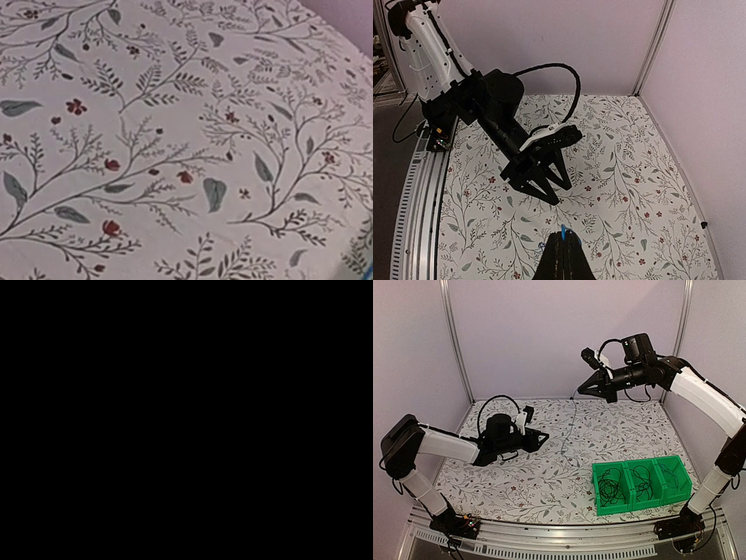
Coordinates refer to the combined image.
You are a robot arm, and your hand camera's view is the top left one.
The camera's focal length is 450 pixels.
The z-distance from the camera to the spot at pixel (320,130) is 450 millimetres.
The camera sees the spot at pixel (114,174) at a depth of 309 millimetres.
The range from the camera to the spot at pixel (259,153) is 386 millimetres.
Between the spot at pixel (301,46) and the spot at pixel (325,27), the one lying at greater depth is the spot at pixel (325,27).
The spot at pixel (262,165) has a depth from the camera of 377 millimetres.
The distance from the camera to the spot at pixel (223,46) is 492 millimetres.
